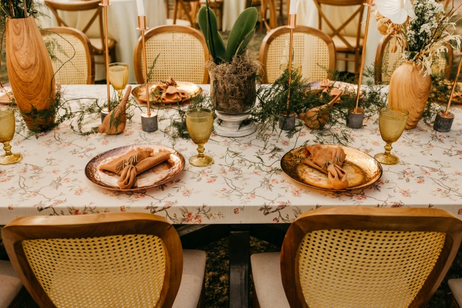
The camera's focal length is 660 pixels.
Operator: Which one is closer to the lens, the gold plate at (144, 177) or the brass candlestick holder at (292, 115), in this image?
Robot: the gold plate
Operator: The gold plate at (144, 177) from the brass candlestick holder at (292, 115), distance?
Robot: approximately 0.6 metres
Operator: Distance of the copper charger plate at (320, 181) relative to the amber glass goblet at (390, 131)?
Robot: approximately 0.3 metres
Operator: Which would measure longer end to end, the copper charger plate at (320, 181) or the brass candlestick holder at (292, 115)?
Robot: the brass candlestick holder
